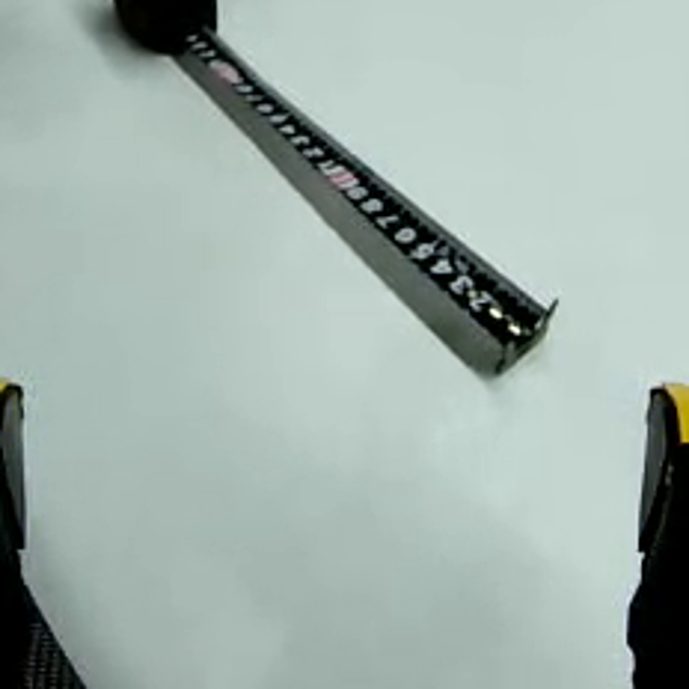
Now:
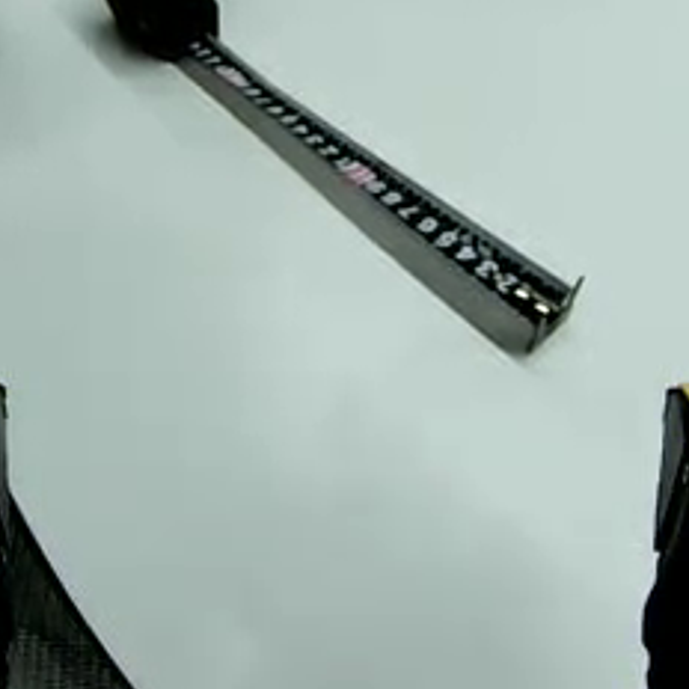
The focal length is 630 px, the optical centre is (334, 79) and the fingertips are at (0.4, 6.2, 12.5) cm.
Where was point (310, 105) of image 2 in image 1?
[298, 104]
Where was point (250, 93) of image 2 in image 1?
[242, 90]
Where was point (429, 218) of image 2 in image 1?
[407, 228]
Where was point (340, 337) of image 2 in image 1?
[310, 344]
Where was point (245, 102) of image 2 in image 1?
[236, 99]
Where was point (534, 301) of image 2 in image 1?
[506, 321]
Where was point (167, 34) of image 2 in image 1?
[164, 27]
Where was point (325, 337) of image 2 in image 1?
[296, 343]
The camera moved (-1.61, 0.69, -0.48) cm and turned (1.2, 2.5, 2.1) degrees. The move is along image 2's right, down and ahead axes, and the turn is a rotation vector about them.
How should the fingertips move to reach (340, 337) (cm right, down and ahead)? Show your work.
Match in image 1: (310, 344)
Lens distortion: large, but it mostly cancels out here
Corrected for the turn = (310, 344) rotated by (-1.2, -2.5, -2.1) degrees = (292, 362)
Shift in x = 292 − 340 = -48 px
Pixels from centre = 292 − 334 = -42 px
Depth = (focal length × move right − pixels from centre × move ahead) / shift = (630 × (-1.61) − (-42) × (-0.48)) / (-48) = (-1014.3 − 20.16) / (-48) = -1034.46 / (-48) = 21.6 cm
Right of the camera ≈ 0.2 cm
Down from the camera ≈ 9.3 cm
Offset = (right, down, depth) − fingertips = (0.2, 9.3, 21.6) − (0.4, 6.2, 12.5) = (-0.2, 3.1, 9.1) cm
Between the fingers? no
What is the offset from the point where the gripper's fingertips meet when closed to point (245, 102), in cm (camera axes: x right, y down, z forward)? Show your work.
Match in image 1: (236, 99)
Lens distortion: small
Corrected for the turn = (236, 99) rotated by (-1.2, -2.5, -2.1) degrees = (209, 117)
Shift in x = 209 − 245 = -36 px
Pixels from centre = 209 − 334 = -125 px
Depth = (focal length × move right − pixels from centre × move ahead) / shift = (630 × (-1.61) − (-125) × (-0.48)) / (-36) = (-1014.3 − 60) / (-36) = -1074.3 / (-36) = 29.8 cm
Right of the camera = (x − centre x) × depth / focal length = (245 − 334) × 29.8 / 630 = -4.2 cm
Down from the camera = (y − centre y) × depth / focal length = (102 − 79) × 29.8 / 630 = 1.1 cm
Offset = (right, down, depth) − fingertips = (-4.2, 1.1, 29.8) − (0.4, 6.2, 12.5) = (-4.6, -5.1, 17.3) cm
Between the fingers? no
